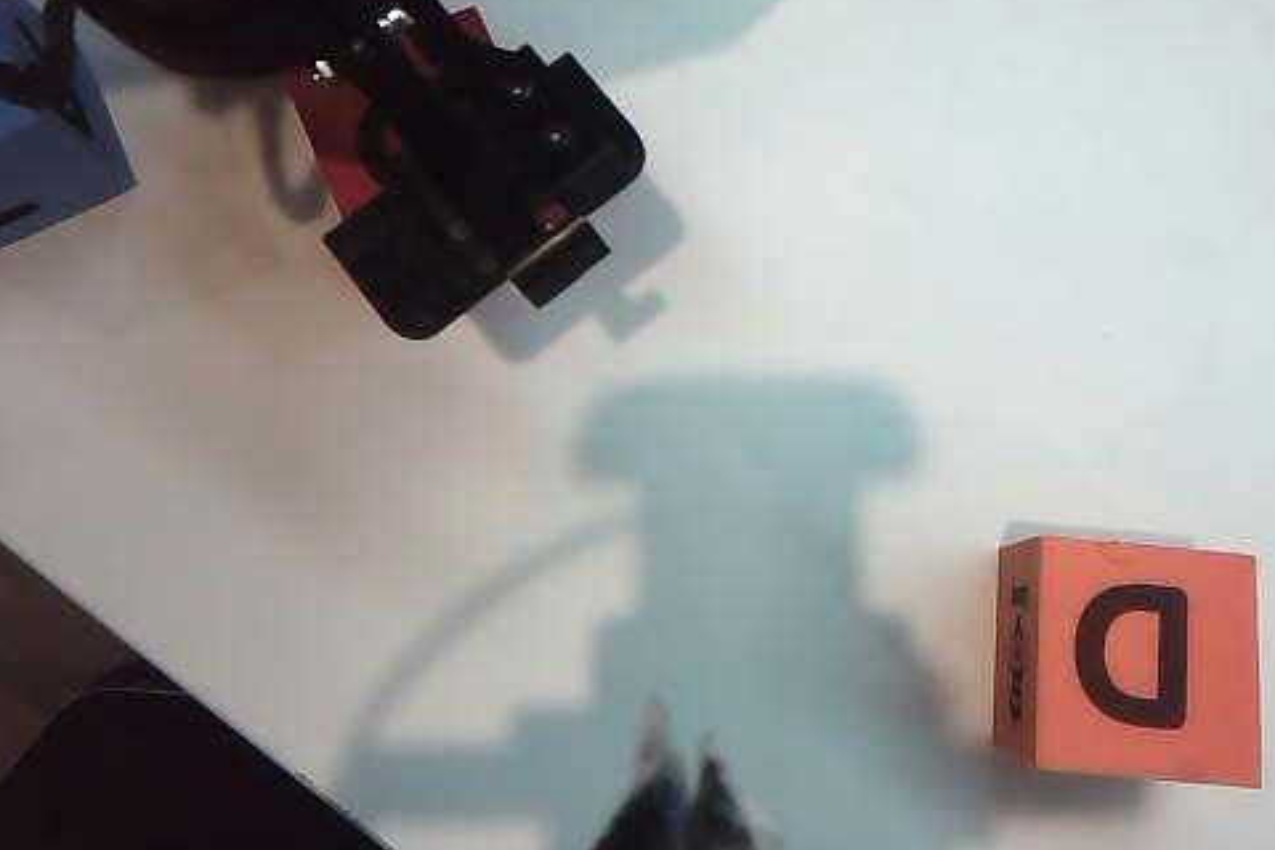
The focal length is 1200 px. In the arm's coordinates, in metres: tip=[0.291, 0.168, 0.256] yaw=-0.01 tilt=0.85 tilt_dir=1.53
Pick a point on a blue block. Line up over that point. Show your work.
Blue block: pixel (6, 160)
Where the gripper would land: (741, 717)
Gap right in the image ≈ -0.188 m
Gap up in the image ≈ 0.130 m
Image right, in the arm's axes = (cos(yaw), sin(yaw)) = (cos(-0.01), sin(-0.01)) = (1.000, -0.010)
Image up, in the arm's axes = (-sin(yaw), cos(yaw)) = (0.010, 1.000)
Move = gap right × image right + gap up × image up = -0.188 × (1.000, -0.010) + 0.130 × (0.010, 1.000) = (-0.187, 0.132) m
Goal = tip + move = (0.291, 0.168) + (-0.187, 0.132) = (0.104, 0.300) m
Length of the move = √((-0.187)² + 0.132²) = 0.229 m
Lined up before moving (within 0.02 m)? 0.229 ≥ 0.02, so no
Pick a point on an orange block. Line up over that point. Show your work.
Orange block: pixel (1130, 646)
Where the gripper would land: (741, 717)
Gap right in the image ≈ 0.088 m
Gap up in the image ≈ 0.019 m
Image right, in the arm's axes = (cos(yaw), sin(yaw)) = (cos(-0.01), sin(-0.01)) = (1.000, -0.010)
Image up, in the arm's axes = (-sin(yaw), cos(yaw)) = (0.010, 1.000)
Move = gap right × image right + gap up × image up = 0.088 × (1.000, -0.010) + 0.019 × (0.010, 1.000) = (0.088, 0.018) m
Goal = tip + move = (0.291, 0.168) + (0.088, 0.018) = (0.379, 0.186) m
Length of the move = √(0.088² + 0.018²) = 0.090 m
Lined up before moving (within 0.02 m)? 0.090 ≥ 0.02, so no
